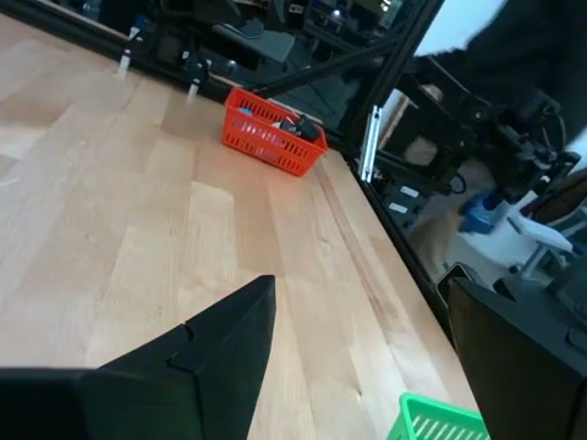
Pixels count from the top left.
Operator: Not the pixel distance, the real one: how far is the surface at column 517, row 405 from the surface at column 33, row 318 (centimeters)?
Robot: 25.7 cm
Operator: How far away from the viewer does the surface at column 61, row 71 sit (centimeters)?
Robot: 53.6 cm
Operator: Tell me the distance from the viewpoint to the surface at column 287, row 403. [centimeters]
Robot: 26.6 cm
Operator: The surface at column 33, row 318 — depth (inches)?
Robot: 9.4 in
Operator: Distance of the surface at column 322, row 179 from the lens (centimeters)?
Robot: 65.4 cm
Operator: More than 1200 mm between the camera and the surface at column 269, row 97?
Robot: Nope
